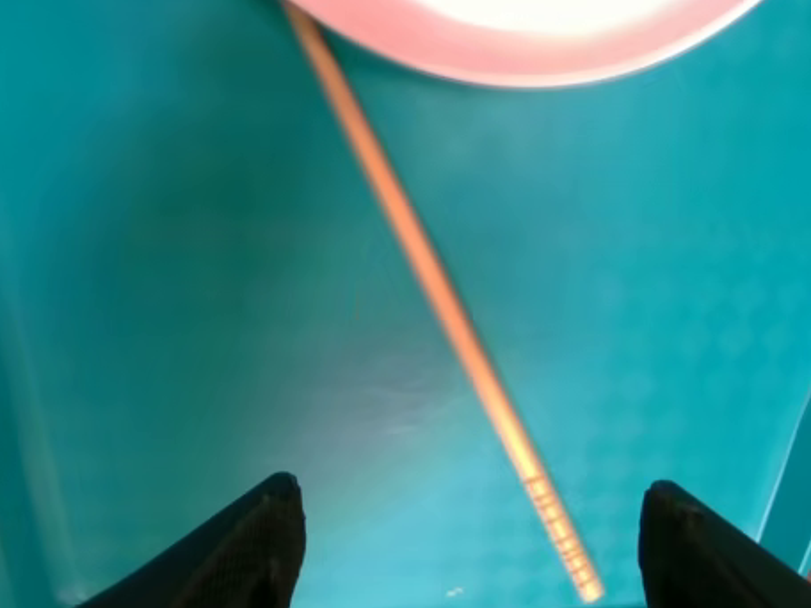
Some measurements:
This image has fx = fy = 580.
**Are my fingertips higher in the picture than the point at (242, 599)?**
Yes.

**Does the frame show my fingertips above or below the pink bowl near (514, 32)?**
Below.

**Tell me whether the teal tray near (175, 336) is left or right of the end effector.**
Left.

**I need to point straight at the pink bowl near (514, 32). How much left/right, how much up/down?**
Right by 1.1 cm; up by 6.9 cm.

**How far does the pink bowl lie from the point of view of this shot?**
14.9 cm.

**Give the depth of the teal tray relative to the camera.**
17.4 cm.

